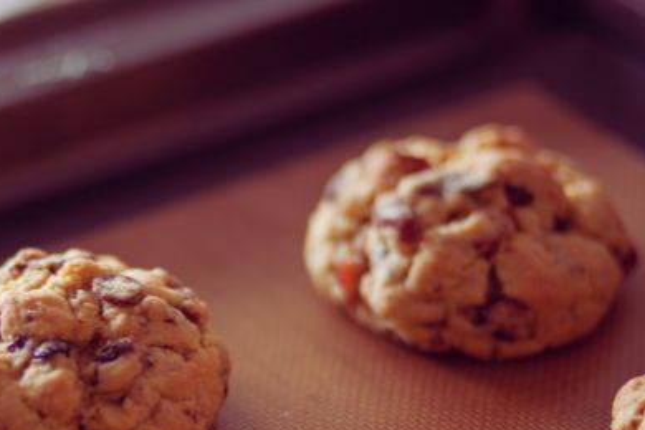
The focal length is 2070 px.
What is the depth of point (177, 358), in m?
0.420
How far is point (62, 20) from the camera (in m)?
0.543
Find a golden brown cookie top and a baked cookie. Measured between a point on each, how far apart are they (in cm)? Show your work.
Golden brown cookie top: pixel (68, 371), depth: about 41.2 cm
Baked cookie: pixel (470, 245), depth: about 44.3 cm
Offset across the image: about 9.0 cm
Depth offset = 44.3 - 41.2 = 3.1 cm
Total distance = sqrt(offset across the image^2 + depth offset^2) = sqrt(9.0^2 + 3.1^2) = 9.5 cm
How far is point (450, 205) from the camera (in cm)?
44.9
